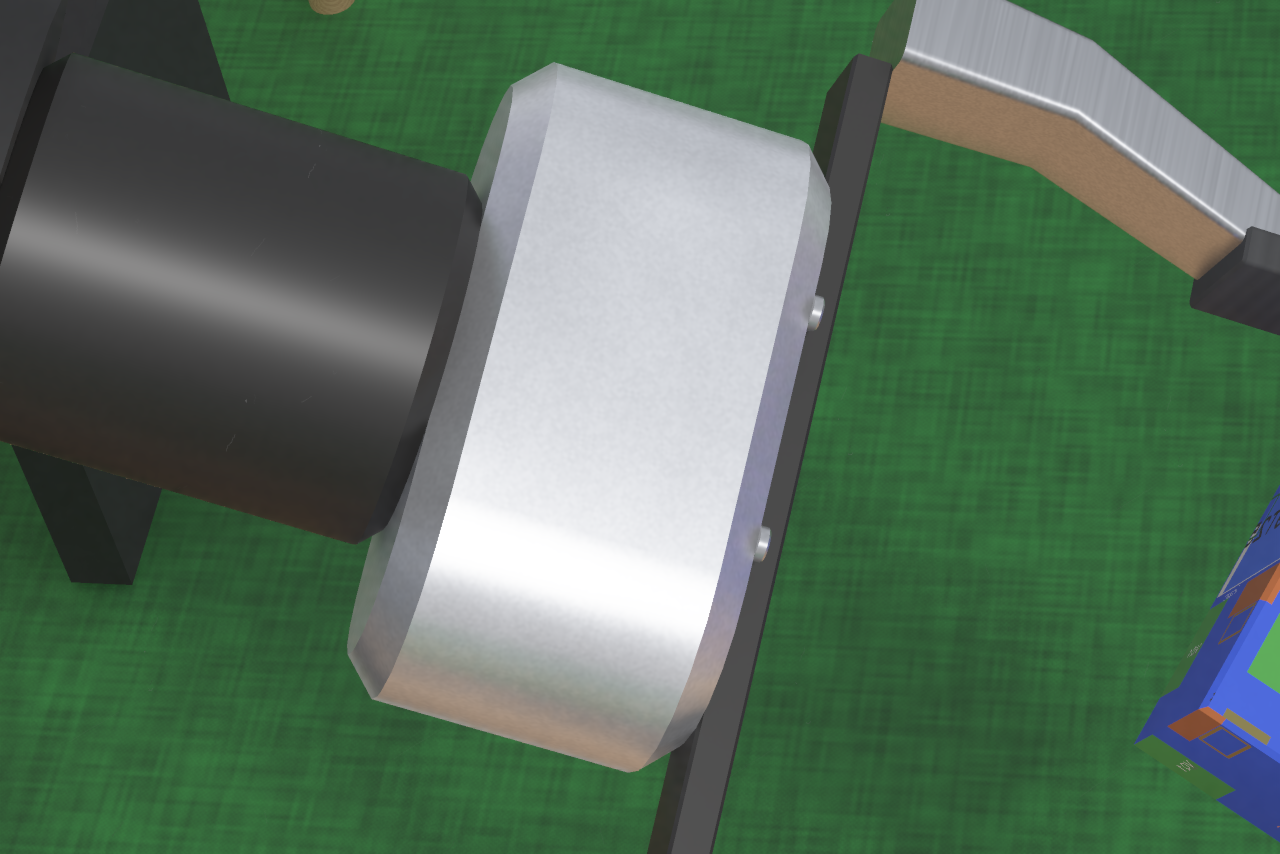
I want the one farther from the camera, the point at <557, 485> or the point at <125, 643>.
the point at <125, 643>
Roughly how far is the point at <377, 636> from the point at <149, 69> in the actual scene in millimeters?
1367 mm
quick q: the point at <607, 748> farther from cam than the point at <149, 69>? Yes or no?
no
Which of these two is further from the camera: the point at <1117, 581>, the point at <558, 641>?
the point at <1117, 581>
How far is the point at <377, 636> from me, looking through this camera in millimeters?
465 mm
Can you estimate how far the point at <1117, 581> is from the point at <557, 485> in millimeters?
1281 mm
